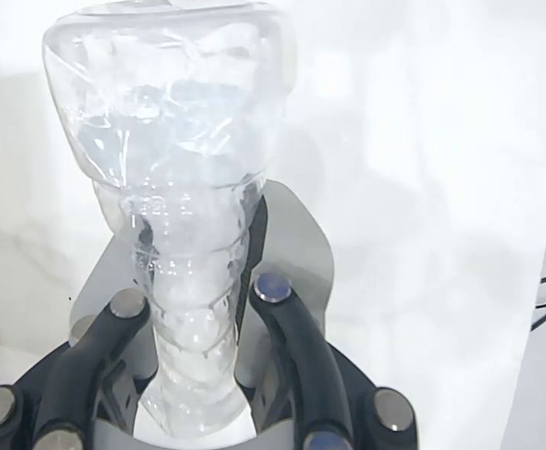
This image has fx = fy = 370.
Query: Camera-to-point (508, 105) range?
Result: 180 millimetres from the camera.
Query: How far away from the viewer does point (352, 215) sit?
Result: Approximately 210 millimetres.
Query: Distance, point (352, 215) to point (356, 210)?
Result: Somewhere around 3 millimetres.
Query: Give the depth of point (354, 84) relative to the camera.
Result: 188 millimetres or so.
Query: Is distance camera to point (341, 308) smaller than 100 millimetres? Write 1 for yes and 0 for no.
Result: 0
